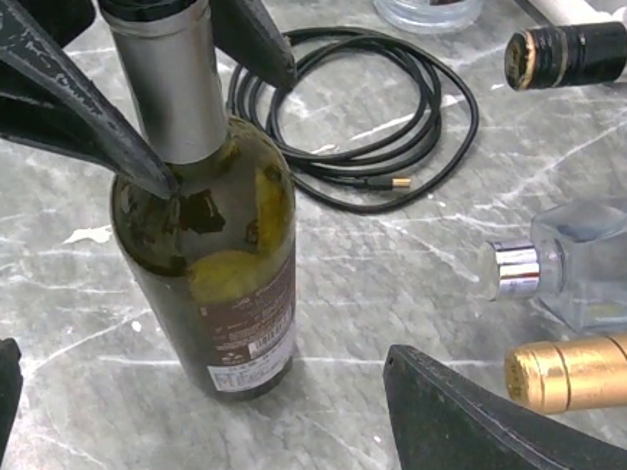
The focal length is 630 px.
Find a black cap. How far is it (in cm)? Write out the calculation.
Position in the image: (557, 56)
Endpoints: (563, 26), (569, 85)
Size in pixels = √((569 − 563)² + (85 − 26)²) = 59 px
Real size ≈ 2.8 cm
Distance = focal length × real size / size in pixels = 630 × 2.8 / 59 = 29.9 cm
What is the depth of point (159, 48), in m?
0.162
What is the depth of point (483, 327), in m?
0.402
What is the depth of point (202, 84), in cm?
17.8
